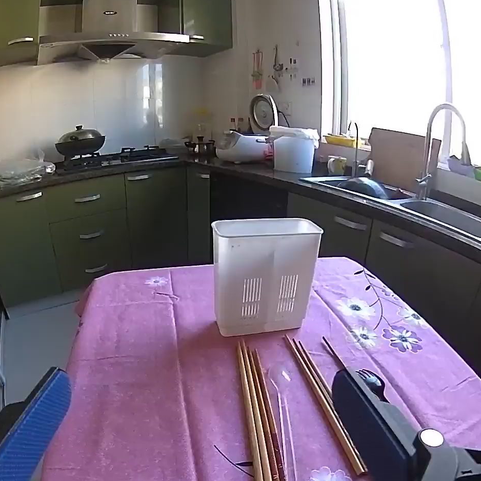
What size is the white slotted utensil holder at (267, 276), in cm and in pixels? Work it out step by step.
True size ≈ 16.5 cm
Edges: (267, 218), (270, 332)
Size in pixels = √((270 − 267)² + (332 − 218)²) = 114 px
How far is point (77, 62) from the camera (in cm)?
167.3
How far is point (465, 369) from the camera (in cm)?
34.3
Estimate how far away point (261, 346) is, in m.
0.435
